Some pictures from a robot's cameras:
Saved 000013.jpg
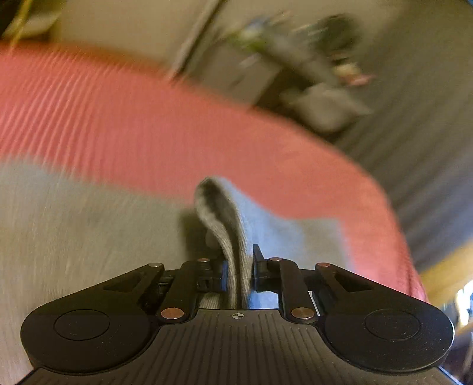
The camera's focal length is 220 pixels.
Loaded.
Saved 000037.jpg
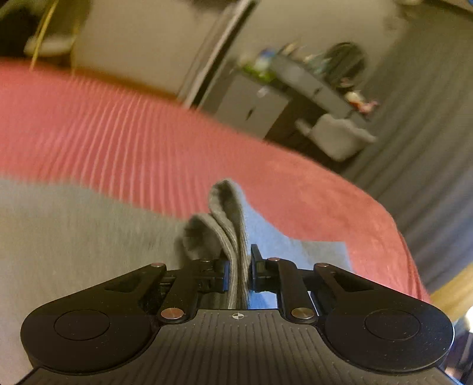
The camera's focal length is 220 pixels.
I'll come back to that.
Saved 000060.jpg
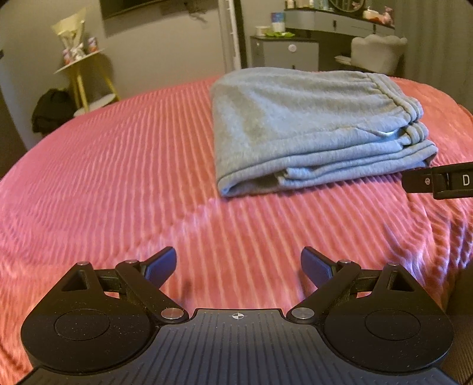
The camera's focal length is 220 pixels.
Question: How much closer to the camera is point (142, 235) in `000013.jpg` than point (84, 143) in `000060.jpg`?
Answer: 0.206 meters

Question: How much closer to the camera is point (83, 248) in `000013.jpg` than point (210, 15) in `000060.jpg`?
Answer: 1.181 meters

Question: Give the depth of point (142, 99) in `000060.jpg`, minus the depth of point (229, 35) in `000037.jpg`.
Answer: -0.632 meters

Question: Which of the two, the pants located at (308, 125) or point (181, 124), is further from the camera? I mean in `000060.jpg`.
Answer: point (181, 124)

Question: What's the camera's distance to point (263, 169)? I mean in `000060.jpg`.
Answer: about 0.223 meters

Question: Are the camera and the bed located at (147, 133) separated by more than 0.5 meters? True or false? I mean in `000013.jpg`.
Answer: false

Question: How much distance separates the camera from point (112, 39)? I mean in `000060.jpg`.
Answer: about 1.239 meters

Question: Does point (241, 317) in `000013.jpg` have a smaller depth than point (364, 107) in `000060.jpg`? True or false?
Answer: true

